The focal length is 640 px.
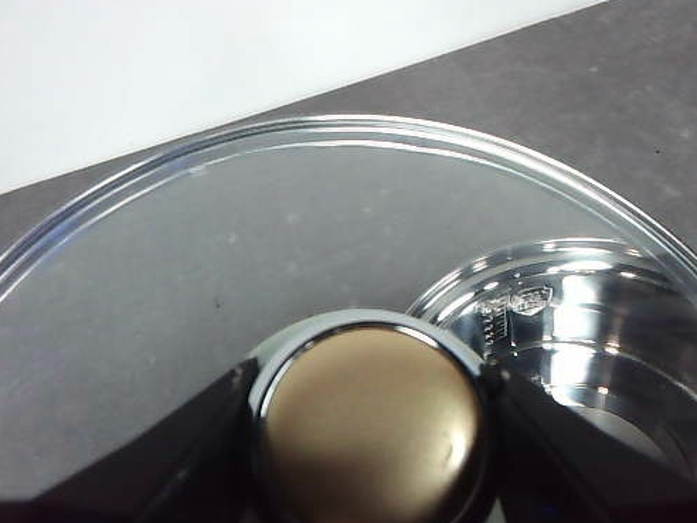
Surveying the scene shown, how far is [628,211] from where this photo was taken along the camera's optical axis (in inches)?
7.17

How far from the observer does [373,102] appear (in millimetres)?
795

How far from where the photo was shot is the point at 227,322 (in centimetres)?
59.0

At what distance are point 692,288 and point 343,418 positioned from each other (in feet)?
0.39

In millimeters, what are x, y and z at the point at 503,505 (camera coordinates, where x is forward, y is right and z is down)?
(112, 27, 42)

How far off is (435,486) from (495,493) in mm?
12

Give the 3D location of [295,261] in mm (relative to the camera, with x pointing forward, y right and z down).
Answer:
(591, -49, 0)

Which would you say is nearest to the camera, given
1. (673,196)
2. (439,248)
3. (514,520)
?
(514,520)

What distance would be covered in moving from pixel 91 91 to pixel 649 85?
623 millimetres

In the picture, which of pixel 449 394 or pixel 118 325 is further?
pixel 118 325

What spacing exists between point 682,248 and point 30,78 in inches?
27.54

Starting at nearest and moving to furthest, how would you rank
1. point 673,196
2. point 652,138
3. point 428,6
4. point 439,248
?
1. point 439,248
2. point 673,196
3. point 652,138
4. point 428,6

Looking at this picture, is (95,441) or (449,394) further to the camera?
(95,441)

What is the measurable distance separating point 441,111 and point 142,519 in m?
0.72

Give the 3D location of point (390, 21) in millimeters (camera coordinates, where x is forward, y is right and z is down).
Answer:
(772, 51, -290)

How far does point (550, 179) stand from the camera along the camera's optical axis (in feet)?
0.63

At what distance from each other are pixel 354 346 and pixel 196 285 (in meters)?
0.52

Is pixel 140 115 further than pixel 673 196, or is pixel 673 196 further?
pixel 140 115

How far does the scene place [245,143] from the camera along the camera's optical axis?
7.85 inches

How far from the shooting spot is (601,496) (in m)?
0.08

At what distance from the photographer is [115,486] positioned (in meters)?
0.08

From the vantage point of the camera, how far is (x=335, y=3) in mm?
735

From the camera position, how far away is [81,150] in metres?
0.77
